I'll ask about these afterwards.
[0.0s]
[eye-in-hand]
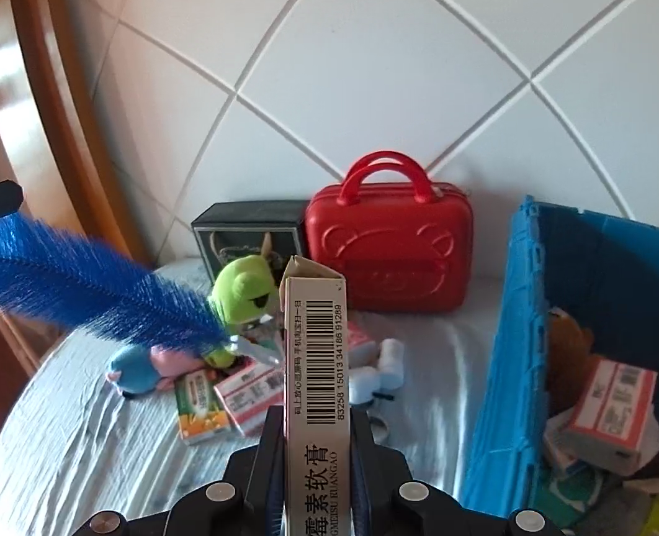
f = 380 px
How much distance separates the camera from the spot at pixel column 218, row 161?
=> 88.0 centimetres.
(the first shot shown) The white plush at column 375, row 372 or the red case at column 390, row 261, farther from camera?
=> The red case.
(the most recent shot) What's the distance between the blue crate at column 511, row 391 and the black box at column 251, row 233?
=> 63.8 centimetres.
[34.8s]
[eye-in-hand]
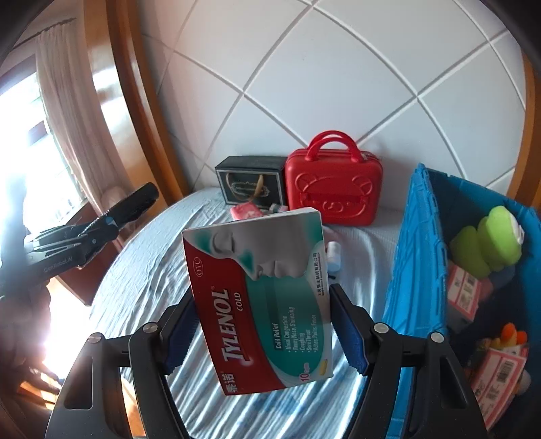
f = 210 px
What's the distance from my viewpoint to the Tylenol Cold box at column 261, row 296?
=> 9.9 centimetres.
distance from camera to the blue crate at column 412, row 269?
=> 25.1 centimetres.
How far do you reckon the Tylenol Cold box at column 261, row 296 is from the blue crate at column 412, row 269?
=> 26.1 centimetres.
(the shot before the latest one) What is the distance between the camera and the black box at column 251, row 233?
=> 78.7 centimetres.
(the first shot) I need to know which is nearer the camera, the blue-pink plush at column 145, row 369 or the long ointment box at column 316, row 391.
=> The long ointment box.
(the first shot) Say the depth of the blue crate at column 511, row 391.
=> 24.1 centimetres.
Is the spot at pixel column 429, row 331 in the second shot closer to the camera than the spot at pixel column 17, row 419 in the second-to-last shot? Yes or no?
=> Yes.
